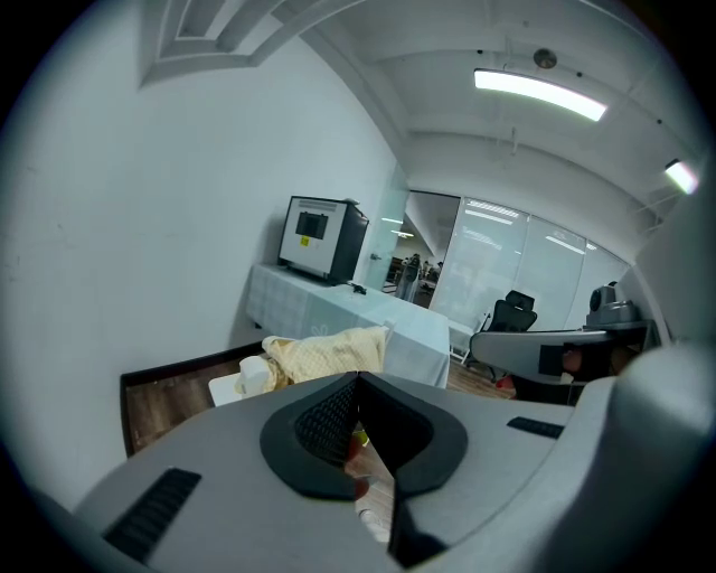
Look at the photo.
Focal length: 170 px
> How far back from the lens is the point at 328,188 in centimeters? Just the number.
132.9
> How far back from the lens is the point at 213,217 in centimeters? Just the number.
72.8
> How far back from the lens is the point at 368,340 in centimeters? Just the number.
31.3
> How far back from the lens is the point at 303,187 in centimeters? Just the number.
113.6
